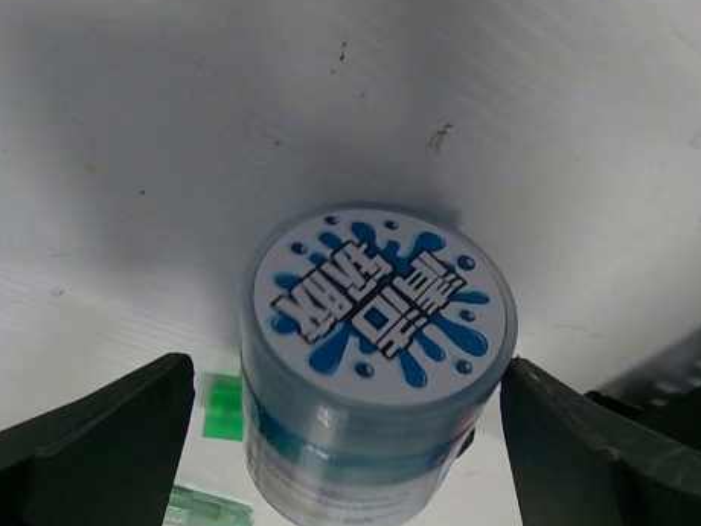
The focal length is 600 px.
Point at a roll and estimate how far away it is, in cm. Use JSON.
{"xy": [377, 374], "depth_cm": 12.1}
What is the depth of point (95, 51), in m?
0.126
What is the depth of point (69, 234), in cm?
16.7
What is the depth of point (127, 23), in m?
0.122
